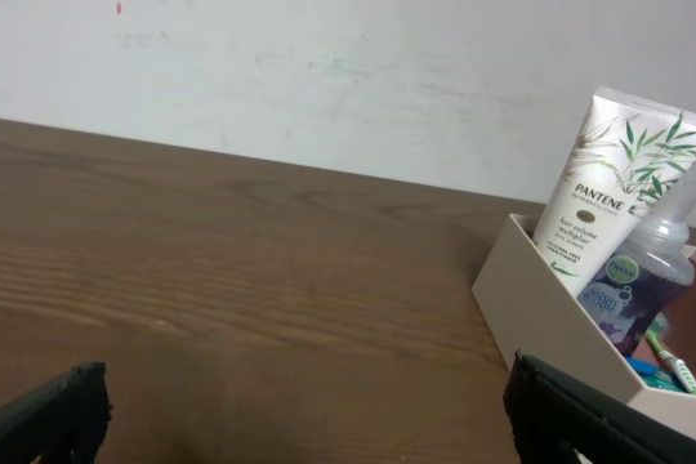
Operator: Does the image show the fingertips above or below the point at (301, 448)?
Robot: above
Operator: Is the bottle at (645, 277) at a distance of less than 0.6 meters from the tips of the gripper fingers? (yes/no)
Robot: yes
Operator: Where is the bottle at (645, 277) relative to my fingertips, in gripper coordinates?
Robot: right: 0.278 meters, down: 0.107 meters, forward: 0.213 meters
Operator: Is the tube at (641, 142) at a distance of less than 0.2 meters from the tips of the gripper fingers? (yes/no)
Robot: no
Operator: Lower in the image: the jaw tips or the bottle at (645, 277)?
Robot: the jaw tips
